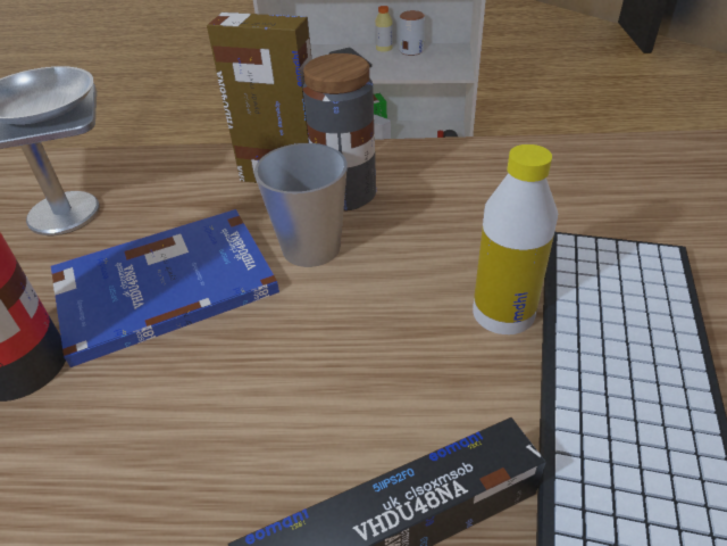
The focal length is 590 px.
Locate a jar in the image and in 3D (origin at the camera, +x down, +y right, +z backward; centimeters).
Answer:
(343, 118), at (-15.0, -1.9, -57.2)

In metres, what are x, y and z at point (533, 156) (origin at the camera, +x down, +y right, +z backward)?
(-0.083, 0.121, -0.420)

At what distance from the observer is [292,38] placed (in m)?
0.568

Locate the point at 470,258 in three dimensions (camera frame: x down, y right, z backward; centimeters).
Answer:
(-1.4, 10.7, -58.6)

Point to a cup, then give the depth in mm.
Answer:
(304, 212), 529 mm

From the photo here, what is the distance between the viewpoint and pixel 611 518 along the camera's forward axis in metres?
0.372

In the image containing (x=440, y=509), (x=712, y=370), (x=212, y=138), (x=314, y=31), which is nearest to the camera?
(x=440, y=509)

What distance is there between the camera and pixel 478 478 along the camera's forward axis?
36.7 centimetres

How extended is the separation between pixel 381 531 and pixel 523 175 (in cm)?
25.4

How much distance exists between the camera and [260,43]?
22.86 inches

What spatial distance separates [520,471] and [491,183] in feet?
1.279

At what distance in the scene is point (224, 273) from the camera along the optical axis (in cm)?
56.3

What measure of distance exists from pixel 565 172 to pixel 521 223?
298mm

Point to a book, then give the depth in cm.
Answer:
(157, 286), 55.4 cm

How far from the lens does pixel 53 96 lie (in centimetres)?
60.1

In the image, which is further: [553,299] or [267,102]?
[267,102]

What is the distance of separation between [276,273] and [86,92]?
0.828 ft

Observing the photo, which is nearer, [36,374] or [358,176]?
[36,374]

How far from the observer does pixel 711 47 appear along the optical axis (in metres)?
2.382

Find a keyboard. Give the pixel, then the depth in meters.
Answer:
(628,400), 0.436 meters

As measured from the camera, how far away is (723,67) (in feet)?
7.406
